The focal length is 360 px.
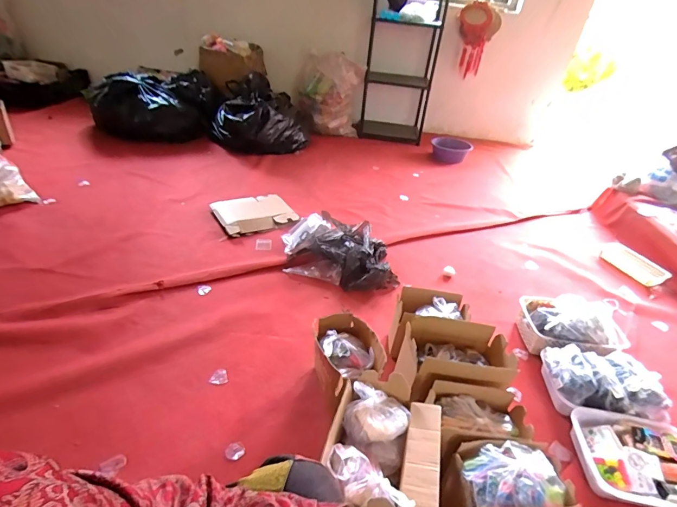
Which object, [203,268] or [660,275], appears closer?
[203,268]

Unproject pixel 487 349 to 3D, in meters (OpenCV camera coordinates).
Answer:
(0.404, 0.260, 0.989)

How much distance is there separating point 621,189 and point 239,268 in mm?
2235

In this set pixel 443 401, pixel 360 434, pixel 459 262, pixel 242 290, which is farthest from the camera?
pixel 459 262

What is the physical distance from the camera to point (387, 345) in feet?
3.77

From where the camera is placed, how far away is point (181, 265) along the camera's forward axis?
1338 mm

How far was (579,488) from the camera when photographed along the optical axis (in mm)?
845

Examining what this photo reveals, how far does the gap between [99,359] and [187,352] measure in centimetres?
22.5

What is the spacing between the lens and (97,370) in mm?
960

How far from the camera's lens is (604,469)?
2.751ft

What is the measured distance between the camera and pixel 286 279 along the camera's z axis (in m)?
1.36

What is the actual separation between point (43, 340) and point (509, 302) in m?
1.56

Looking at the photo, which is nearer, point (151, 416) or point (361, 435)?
point (361, 435)

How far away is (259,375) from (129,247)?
770 millimetres

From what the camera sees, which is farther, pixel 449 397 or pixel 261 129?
pixel 261 129

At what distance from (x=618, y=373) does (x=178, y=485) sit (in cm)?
116.4

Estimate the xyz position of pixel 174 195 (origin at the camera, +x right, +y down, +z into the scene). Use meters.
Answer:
(-0.804, -0.284, 1.790)

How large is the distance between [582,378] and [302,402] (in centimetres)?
74.6

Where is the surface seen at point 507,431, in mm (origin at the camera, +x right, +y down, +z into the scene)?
(368, 388, 794)

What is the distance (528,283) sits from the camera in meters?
1.55

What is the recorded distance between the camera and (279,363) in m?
1.05

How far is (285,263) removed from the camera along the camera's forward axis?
1428mm

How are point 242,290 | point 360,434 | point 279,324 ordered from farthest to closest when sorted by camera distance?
point 242,290, point 279,324, point 360,434
